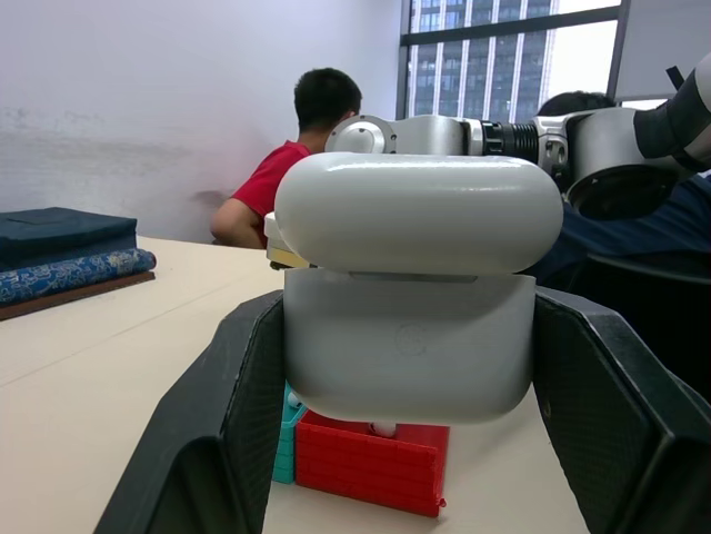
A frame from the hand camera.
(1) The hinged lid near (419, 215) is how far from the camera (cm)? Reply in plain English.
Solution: Measured from the camera, the hinged lid near (419, 215) is 7 cm away.
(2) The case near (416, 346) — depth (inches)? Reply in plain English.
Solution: In this image, the depth of the case near (416, 346) is roughly 3 in.
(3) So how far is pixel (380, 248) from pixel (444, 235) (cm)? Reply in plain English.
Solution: Pixel (444, 235) lies at a distance from pixel (380, 248) of about 1 cm.
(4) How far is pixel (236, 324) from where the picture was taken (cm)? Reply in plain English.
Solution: The camera is separated from pixel (236, 324) by 8 cm.
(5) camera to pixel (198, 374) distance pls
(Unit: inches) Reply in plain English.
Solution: In this image, the depth of pixel (198, 374) is roughly 3 in.
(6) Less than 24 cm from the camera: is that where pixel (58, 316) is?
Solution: No.
